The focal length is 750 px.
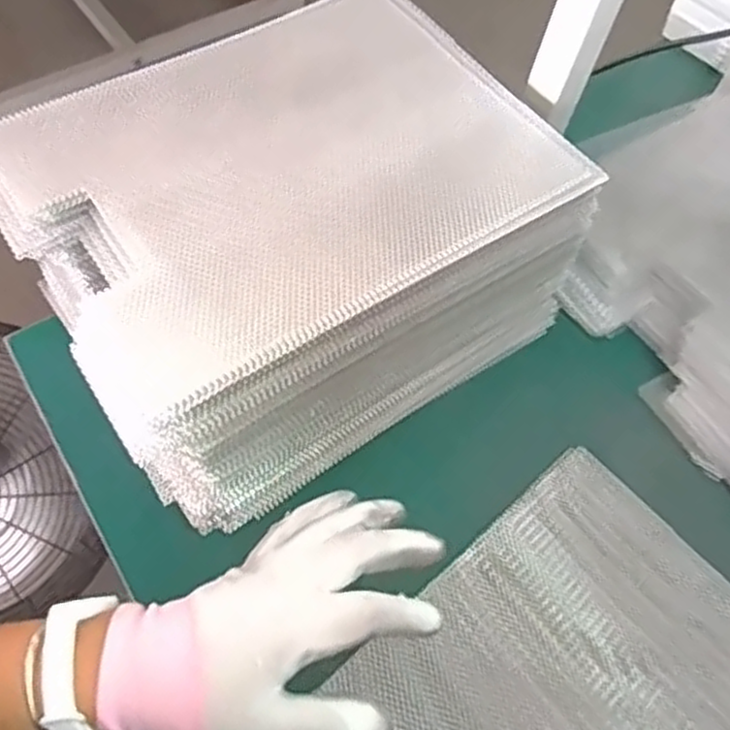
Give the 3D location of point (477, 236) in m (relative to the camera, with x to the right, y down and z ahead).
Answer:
(0.070, -0.082, 0.480)

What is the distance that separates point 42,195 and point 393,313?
0.232 m

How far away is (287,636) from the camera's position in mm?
370

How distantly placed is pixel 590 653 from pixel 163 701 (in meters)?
0.294

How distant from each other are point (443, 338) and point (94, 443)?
71.9cm

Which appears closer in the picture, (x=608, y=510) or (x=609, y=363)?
(x=608, y=510)

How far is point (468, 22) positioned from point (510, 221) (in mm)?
2410

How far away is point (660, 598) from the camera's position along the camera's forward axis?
552 millimetres

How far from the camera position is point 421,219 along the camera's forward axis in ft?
1.586

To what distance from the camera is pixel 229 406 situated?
42.1 cm

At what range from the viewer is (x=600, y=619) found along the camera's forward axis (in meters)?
0.542

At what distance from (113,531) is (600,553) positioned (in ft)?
2.492

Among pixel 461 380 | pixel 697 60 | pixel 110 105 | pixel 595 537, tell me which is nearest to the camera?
pixel 110 105

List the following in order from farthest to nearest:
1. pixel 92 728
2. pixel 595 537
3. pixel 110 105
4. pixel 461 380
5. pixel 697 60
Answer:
1. pixel 697 60
2. pixel 461 380
3. pixel 595 537
4. pixel 110 105
5. pixel 92 728

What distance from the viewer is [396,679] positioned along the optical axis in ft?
1.659

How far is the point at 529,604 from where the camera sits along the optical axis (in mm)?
540

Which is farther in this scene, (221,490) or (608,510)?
(608,510)

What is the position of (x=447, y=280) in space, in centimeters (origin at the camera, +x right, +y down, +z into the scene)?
(5.1, -5.4, 47.9)

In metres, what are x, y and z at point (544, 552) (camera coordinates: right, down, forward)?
(0.124, 0.129, 0.557)

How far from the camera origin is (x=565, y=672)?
52.1 centimetres

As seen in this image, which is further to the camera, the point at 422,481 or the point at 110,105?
the point at 422,481

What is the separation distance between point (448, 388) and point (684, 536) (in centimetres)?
19.9

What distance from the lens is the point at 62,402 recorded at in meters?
1.082
